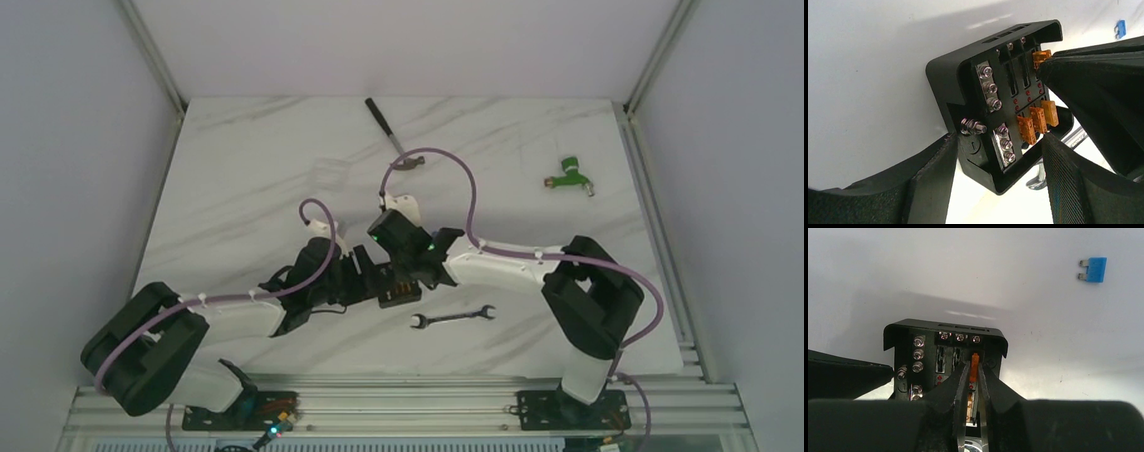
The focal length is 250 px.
Prompt: Sideways, where's the fuse box near (946, 80) compared to the fingertips, in inches?
Response: left: 0.8

Prompt: how far do I still have to push forward to be even with the fuse box near (946, 80)
Use inches.
Response: 0.4

